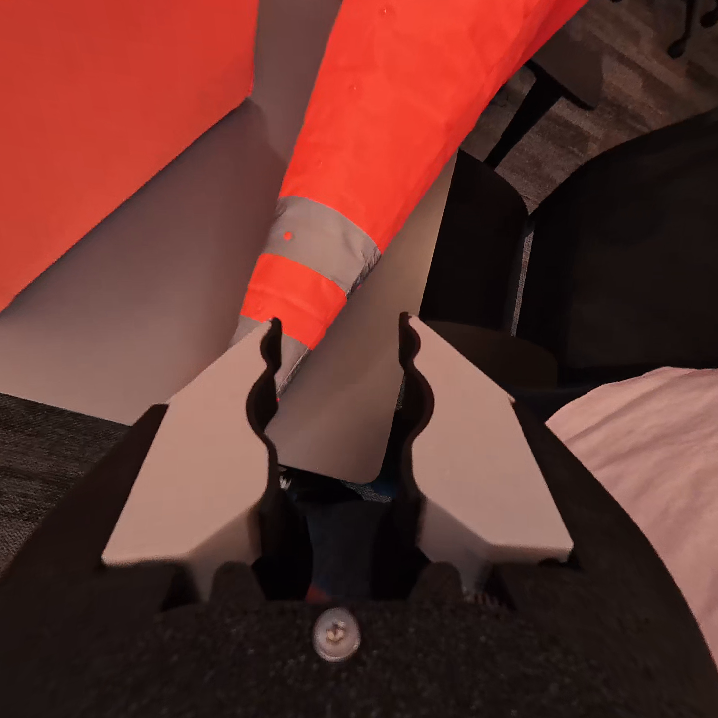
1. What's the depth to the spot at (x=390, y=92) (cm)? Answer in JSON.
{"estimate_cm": 37.1}
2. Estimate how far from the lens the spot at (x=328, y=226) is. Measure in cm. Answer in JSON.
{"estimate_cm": 37.7}
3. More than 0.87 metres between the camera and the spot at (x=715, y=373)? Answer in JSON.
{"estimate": false}
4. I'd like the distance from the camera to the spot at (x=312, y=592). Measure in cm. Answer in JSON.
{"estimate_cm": 55.3}
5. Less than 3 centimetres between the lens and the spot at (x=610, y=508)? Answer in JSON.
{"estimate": false}
